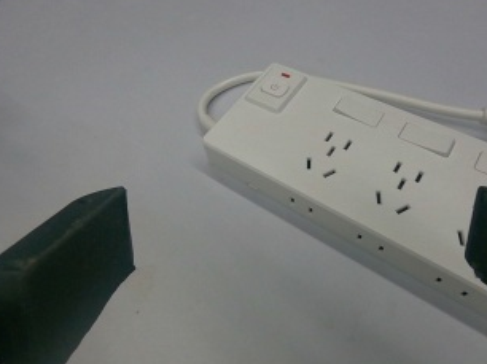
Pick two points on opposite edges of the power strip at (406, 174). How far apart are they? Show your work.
Real span ≈ 8.9 cm
Edge pixels: (369, 253), (432, 122)
Span in the image = sqrt((432 - 369)^2 + (253 - 122)^2) = 145 px
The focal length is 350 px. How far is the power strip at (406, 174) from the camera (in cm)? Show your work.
Distance = focal length * real span / span in the image = 350 * 8.9 / 145 = 21.5 cm
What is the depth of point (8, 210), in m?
0.240
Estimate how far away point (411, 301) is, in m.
0.180
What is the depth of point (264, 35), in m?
0.313
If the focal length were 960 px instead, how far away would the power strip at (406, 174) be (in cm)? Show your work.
Distance = focal length * real span / span in the image = 960 * 8.9 / 145 = 58.9 cm
